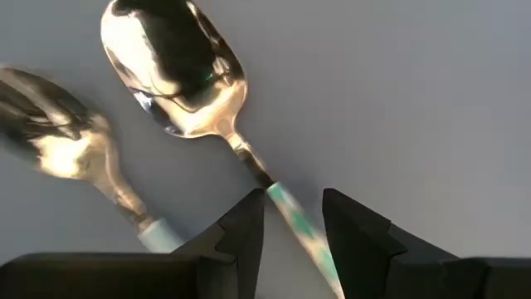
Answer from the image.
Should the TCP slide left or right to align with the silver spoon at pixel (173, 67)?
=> left
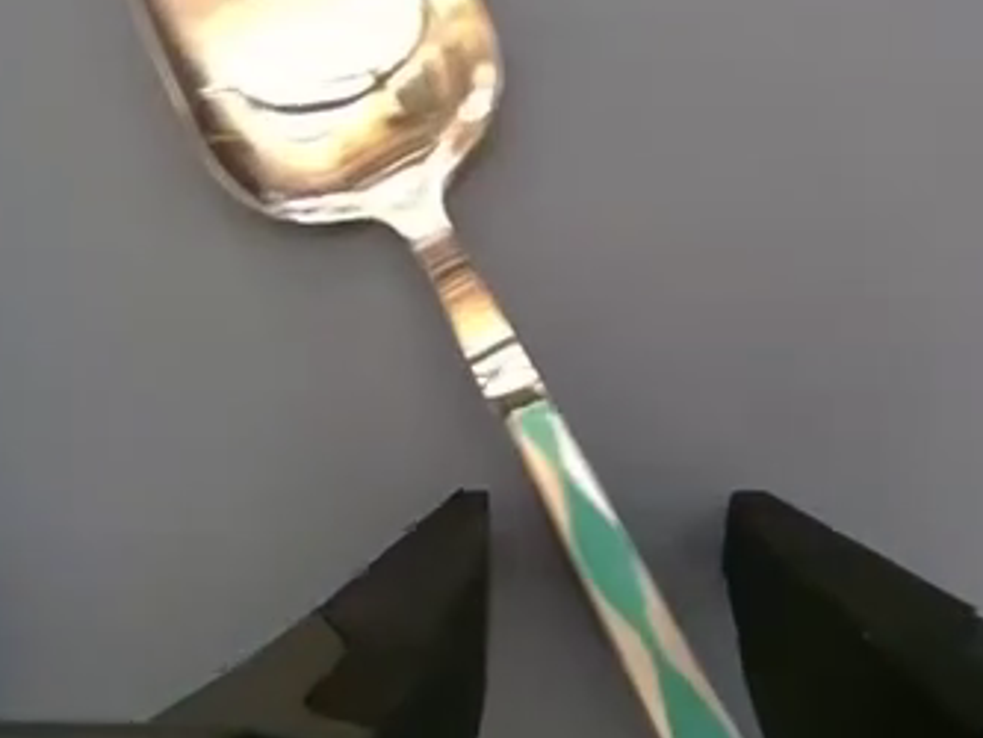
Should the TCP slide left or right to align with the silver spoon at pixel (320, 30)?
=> left
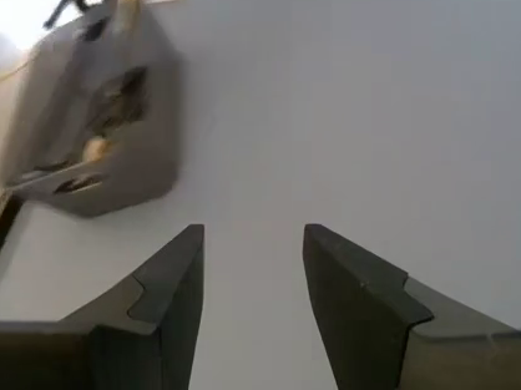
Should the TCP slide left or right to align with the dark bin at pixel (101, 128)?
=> left
